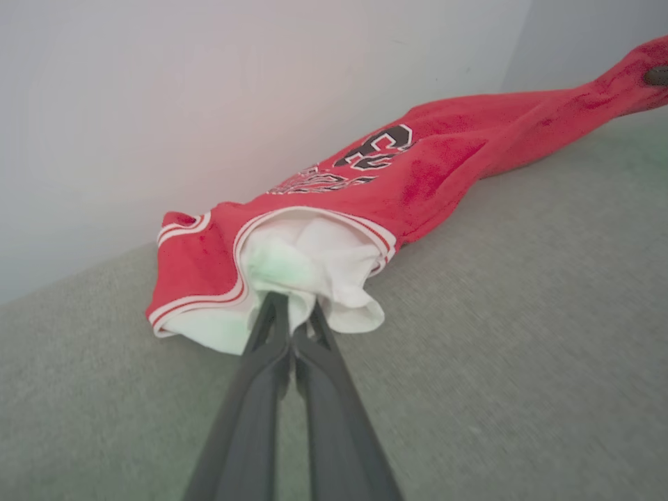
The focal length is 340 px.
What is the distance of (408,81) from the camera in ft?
1.40

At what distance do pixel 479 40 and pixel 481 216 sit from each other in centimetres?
33.9

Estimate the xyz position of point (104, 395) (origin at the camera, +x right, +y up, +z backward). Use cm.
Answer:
(-11.6, -7.4, -16.1)

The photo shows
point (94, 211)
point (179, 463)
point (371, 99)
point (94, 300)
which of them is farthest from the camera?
point (371, 99)

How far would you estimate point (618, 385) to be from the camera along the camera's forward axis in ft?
0.53

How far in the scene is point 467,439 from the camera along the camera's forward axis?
148 millimetres

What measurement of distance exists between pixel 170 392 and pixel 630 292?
0.810ft

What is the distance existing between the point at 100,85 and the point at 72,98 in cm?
2.3

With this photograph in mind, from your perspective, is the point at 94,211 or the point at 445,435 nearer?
the point at 445,435

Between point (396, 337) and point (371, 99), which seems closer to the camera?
point (396, 337)

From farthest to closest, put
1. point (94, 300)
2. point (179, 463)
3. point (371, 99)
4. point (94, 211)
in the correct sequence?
point (371, 99) → point (94, 211) → point (94, 300) → point (179, 463)

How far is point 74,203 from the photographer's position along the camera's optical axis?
0.918 ft

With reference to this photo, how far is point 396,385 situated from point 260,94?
0.944ft

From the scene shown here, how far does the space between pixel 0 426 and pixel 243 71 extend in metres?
0.31

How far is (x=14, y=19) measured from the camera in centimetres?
18.5

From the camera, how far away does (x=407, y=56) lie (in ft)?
1.32

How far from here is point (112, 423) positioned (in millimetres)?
152

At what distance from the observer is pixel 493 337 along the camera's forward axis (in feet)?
0.58

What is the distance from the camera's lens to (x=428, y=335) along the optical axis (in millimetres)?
180

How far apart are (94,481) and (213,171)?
0.28 metres

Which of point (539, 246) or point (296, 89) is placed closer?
point (539, 246)

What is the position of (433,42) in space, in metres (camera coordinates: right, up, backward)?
(0.119, 0.249, -0.410)

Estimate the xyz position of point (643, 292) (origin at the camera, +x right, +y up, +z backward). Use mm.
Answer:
(167, -23, -196)
